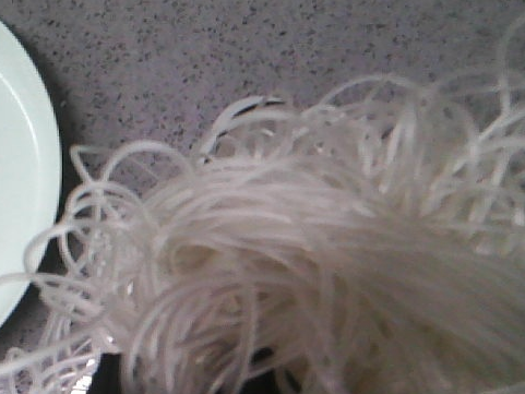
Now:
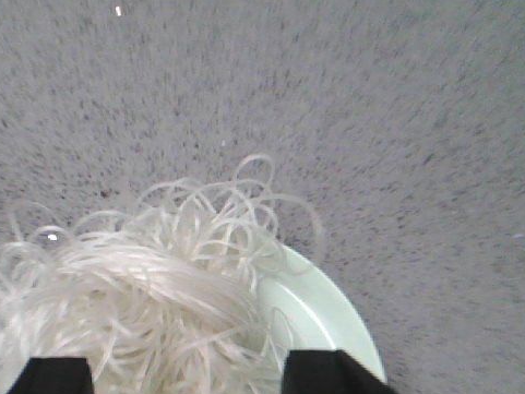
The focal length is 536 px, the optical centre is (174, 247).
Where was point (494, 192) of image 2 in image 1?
out of view
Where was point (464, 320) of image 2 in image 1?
[164, 29]
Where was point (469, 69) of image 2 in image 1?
out of view
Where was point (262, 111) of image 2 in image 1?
out of view
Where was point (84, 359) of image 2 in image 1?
on the gripper
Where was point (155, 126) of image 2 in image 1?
out of view
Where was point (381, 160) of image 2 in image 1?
out of view
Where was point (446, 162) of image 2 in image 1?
out of view
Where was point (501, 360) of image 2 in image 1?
[208, 65]
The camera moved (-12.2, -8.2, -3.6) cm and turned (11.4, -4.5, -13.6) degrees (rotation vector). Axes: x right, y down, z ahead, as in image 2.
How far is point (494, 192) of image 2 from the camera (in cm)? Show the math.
Match in image 1: out of view, so can't triangulate
Estimated depth ≈ 32.1 cm
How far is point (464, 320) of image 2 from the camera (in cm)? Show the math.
Match in image 1: (164, 29)
Lens distortion: small
Corrected for the turn = (164, 29) rotated by (-11.4, 4.5, 13.6) degrees = (242, 152)
Shift in x = 242 - 464 = -222 px
Pixels from centre = 242 - 174 = 68 px
Depth = (focal length × move right - pixels from centre × move ahead) / shift = (536 × (-12.2) - 68 × (-3.6)) / (-222) = (-6539.2 - (-244.8)) / (-222) = -6294.4 / (-222) = 28.4 cm
